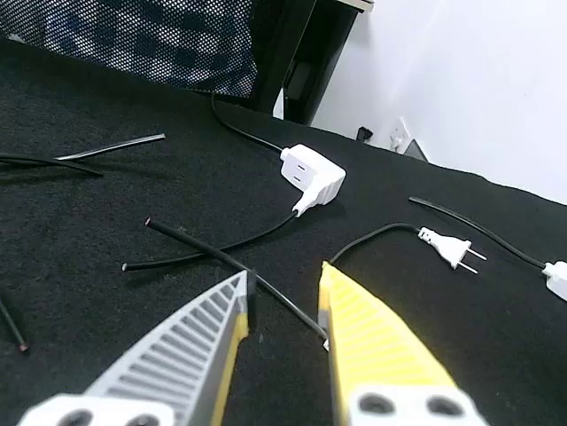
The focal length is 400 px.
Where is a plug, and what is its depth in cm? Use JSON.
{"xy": [452, 248], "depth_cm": 31.4}
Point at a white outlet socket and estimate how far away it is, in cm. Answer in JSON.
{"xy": [400, 138], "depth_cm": 153.0}
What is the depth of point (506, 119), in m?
1.037
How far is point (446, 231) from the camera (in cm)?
35.0
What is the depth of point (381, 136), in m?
1.671
